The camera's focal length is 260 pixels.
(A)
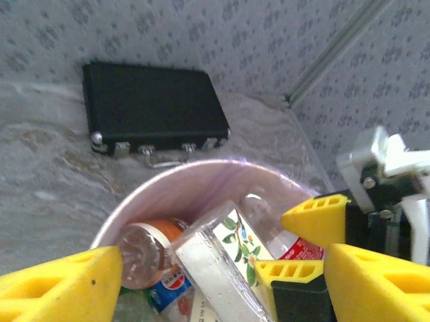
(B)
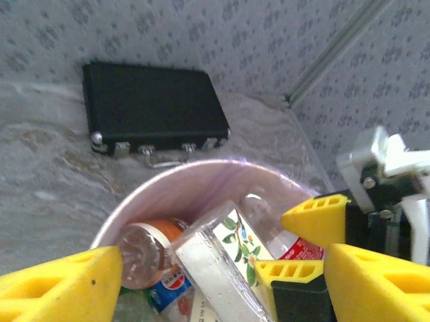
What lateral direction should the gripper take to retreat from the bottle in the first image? Right
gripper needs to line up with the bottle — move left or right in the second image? Left
